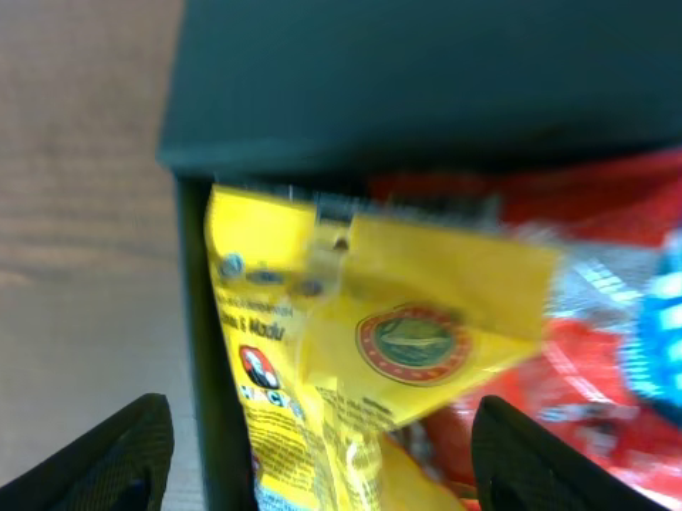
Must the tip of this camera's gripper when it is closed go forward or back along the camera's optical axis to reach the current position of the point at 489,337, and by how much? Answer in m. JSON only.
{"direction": "forward", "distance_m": 0.030}

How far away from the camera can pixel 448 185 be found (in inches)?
6.95

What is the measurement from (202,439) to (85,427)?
5.53 inches

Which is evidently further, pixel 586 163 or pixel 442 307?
pixel 586 163

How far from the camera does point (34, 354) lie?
0.826 ft

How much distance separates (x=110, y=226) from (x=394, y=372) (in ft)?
0.61

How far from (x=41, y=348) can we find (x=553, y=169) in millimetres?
271

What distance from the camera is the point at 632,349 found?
16.4 centimetres

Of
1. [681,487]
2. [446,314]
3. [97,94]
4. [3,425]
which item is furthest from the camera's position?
[3,425]

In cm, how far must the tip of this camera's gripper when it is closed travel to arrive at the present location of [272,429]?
6.2

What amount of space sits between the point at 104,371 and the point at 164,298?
5.6 cm

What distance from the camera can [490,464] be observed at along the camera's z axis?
0.284 feet

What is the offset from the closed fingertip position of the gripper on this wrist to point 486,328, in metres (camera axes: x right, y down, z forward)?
(0.045, -0.014, 0.033)

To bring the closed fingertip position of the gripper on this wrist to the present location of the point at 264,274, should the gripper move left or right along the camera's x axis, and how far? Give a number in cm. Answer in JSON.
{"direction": "left", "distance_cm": 1.9}

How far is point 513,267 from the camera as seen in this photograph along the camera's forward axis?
131 mm

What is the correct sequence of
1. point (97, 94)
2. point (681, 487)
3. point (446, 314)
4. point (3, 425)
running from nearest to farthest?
1. point (446, 314)
2. point (681, 487)
3. point (97, 94)
4. point (3, 425)

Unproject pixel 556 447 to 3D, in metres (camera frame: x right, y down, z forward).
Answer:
(0.033, 0.030, 0.072)

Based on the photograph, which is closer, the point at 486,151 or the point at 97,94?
the point at 486,151

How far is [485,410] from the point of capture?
0.09m

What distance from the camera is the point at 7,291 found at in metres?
0.25

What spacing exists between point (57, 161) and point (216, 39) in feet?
0.45

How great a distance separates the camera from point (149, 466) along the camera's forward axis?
0.09 meters

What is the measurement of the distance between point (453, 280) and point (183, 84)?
110mm

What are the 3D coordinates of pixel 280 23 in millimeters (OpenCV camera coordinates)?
(-21, -81, 159)

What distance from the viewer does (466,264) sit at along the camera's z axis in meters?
0.13

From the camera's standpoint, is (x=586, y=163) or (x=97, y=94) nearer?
(x=586, y=163)

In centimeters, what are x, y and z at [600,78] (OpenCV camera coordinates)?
(7.2, -4.9, 13.2)
